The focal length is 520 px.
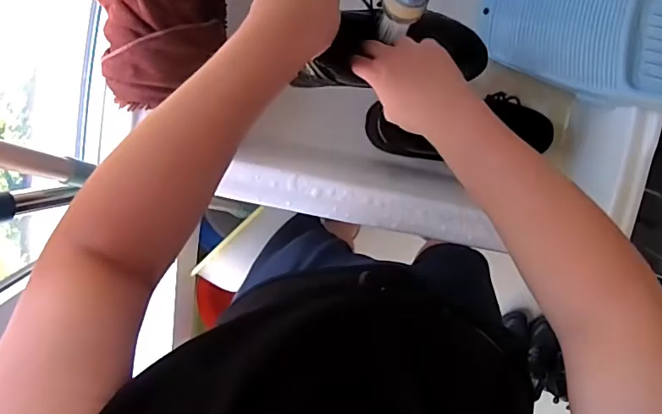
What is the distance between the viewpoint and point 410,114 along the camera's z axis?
494mm

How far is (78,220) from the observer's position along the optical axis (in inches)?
14.04

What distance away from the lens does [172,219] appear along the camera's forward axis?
0.389 metres

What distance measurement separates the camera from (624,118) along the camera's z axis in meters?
0.627

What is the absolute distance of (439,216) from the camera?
65.1 centimetres

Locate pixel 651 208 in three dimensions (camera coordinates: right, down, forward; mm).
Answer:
(496, 6, 697)

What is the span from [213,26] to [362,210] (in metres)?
0.302

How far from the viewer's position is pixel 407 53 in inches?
20.22

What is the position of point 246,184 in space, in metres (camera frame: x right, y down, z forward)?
(-0.105, -0.028, 0.643)

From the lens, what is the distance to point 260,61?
0.405m

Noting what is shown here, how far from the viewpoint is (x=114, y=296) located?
35.4cm

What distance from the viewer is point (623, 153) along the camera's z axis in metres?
0.619

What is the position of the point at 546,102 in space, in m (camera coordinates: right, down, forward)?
(0.345, -0.165, 0.773)
